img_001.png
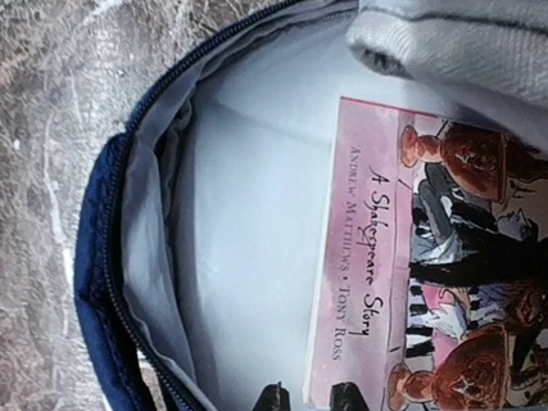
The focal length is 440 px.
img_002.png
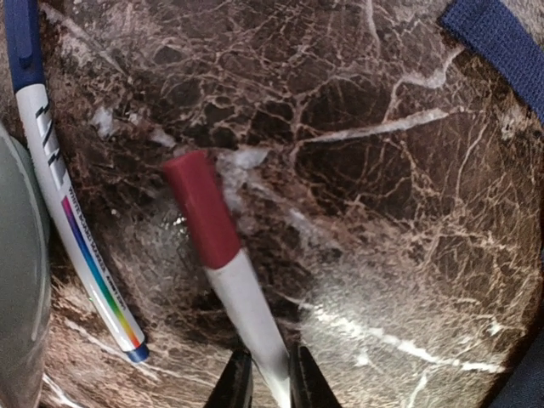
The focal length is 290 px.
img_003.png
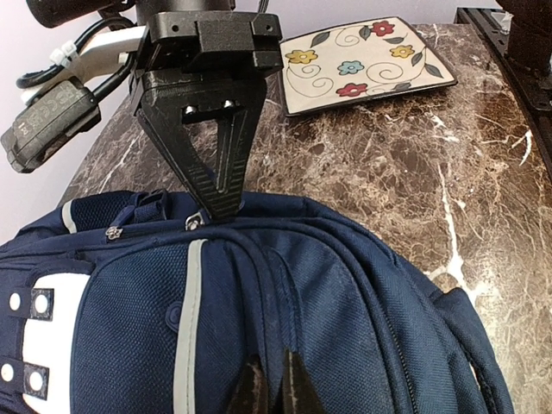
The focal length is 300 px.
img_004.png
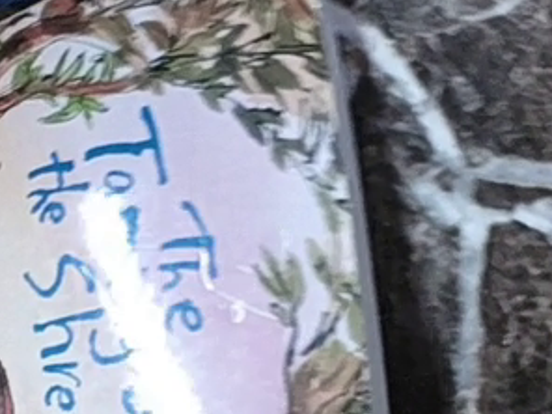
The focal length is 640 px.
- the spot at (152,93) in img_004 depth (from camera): 0.110 m
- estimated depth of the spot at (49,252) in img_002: 0.087 m
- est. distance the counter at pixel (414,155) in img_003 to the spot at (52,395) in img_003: 0.354 m
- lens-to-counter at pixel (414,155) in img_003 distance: 0.257 m
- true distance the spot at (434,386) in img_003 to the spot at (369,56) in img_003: 0.391 m
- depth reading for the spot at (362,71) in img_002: 0.070 m
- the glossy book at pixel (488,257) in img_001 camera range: 0.173 m
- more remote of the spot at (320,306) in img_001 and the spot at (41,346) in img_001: The spot at (41,346) in img_001
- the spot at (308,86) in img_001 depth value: 0.183 m
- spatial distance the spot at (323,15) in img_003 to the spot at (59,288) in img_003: 0.586 m
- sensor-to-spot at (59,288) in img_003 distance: 0.171 m
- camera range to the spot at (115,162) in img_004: 0.112 m
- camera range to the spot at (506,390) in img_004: 0.091 m
